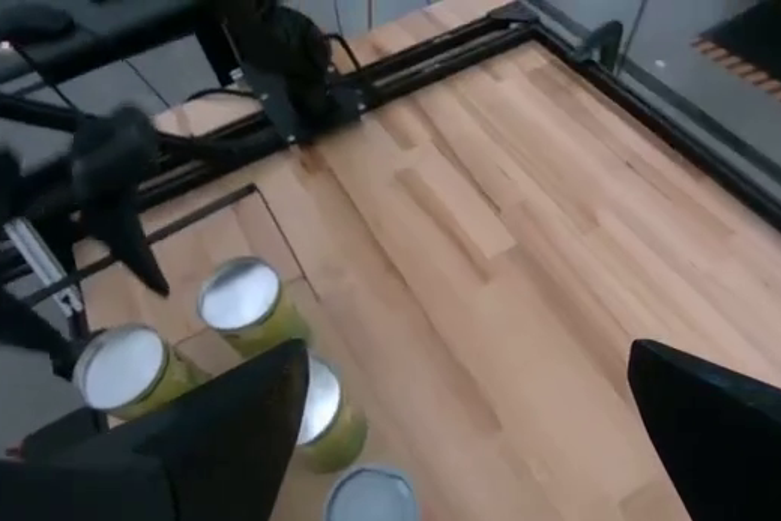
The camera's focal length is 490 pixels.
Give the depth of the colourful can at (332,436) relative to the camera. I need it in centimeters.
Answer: It's 34.1 centimeters away.
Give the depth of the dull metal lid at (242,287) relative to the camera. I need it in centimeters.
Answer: It's 39.5 centimeters away.
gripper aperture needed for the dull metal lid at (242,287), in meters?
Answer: The dull metal lid at (242,287): about 0.064 meters.
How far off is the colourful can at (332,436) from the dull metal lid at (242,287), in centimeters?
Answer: It comes to 14.3 centimeters.
